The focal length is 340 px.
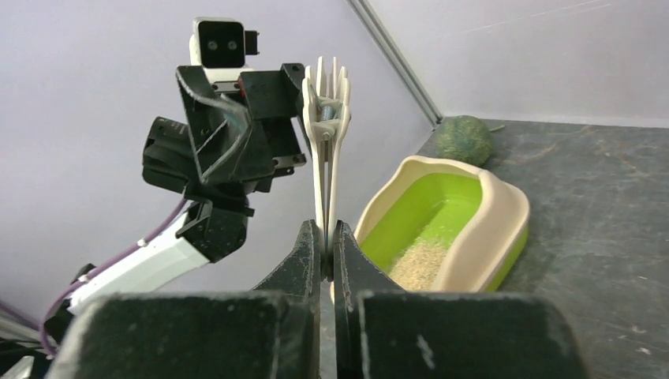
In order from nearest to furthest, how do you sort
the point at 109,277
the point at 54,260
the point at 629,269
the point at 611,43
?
the point at 109,277
the point at 629,269
the point at 611,43
the point at 54,260

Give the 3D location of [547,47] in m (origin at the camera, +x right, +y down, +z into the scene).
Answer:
(0.382, -0.254, 0.598)

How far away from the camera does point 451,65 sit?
2.647 ft

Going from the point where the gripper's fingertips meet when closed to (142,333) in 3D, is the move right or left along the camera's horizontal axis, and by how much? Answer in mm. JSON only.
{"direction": "left", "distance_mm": 16}

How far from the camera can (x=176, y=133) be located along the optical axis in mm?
346

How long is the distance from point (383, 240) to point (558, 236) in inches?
12.25

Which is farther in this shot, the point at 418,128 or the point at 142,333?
the point at 418,128

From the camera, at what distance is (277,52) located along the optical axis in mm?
783

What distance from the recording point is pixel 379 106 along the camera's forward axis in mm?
939

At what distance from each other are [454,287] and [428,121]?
65.3 cm

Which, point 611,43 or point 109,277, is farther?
point 611,43

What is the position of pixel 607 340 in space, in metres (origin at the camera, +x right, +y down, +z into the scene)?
(0.345, 0.190, 0.424)

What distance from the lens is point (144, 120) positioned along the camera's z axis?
27.30 inches

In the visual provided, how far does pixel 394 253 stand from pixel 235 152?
22.26 inches

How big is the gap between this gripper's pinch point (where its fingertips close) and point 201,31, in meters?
0.25

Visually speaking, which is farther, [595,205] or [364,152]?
[364,152]

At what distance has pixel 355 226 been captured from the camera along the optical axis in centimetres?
99.7

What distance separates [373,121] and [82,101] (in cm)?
66.2

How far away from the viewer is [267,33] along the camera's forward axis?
76.3 cm

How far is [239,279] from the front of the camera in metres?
0.88

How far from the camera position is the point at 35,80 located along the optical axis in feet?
1.97

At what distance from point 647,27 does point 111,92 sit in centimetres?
89.4

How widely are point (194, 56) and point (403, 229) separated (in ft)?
1.79

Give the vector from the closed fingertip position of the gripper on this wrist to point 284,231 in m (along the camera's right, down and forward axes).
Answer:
(-0.127, 0.092, 0.750)

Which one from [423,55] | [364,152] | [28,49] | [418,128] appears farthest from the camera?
[418,128]

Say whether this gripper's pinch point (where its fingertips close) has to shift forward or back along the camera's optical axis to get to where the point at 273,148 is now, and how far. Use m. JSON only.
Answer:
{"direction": "forward", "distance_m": 0.155}

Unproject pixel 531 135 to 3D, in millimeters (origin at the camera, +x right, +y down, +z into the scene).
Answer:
(422, -117, 718)
